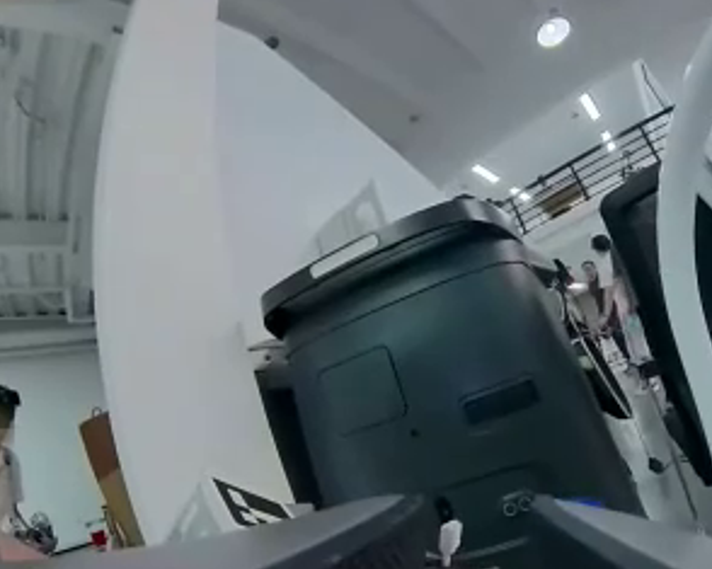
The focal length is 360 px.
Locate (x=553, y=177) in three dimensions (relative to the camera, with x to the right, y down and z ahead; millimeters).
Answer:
(3201, -1898, 5455)

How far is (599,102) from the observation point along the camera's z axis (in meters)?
4.87

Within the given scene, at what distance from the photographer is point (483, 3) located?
14.061 ft

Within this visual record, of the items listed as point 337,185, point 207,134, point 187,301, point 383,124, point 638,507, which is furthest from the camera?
point 383,124

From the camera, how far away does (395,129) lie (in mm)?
6332

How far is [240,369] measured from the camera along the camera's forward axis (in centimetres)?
68.5

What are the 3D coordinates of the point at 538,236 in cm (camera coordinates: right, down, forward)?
(276.0, -80.8, 514.4)

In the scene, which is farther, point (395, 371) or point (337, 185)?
point (337, 185)

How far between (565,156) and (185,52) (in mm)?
6699

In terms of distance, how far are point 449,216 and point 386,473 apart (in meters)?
0.43

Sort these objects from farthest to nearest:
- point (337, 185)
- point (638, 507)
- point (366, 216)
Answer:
1. point (337, 185)
2. point (366, 216)
3. point (638, 507)

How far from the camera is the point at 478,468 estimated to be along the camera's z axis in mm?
492

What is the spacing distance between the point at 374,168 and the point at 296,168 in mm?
816

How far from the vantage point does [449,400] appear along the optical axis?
534 millimetres

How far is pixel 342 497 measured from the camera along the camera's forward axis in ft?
2.05

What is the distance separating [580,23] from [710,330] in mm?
6086

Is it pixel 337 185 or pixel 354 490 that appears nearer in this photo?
pixel 354 490

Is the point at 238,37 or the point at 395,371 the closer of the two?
the point at 395,371

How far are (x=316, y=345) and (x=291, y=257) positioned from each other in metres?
1.50

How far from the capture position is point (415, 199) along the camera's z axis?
3268 mm

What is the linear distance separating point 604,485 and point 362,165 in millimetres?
2880

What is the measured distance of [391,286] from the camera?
0.62 m

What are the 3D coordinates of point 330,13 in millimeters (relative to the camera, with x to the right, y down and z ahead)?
(-550, -3544, 4473)
